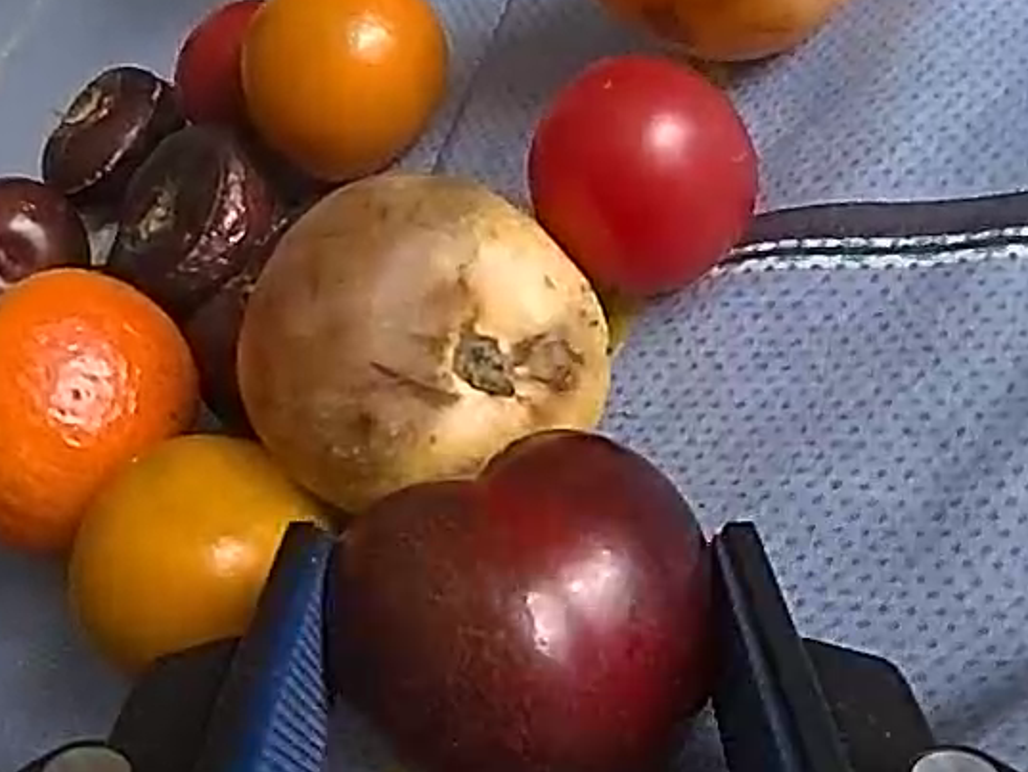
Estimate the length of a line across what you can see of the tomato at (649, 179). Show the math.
Actual size ≈ 3.1 cm
Endpoints: (570, 83), (719, 263)
Size in pixels = √((719 − 570)² + (263 − 83)²) = 234 px
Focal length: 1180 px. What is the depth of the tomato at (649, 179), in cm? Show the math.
Distance from the camera = focal length × actual size / size in pixels = 1180 × 3.1 / 234 = 15.6 cm
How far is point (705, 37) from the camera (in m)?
0.170
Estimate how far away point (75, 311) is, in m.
0.162
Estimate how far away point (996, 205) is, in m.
0.143
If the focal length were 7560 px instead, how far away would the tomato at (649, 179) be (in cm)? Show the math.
Distance from the camera = focal length × actual size / size in pixels = 7560 × 3.1 / 234 = 100.2 cm
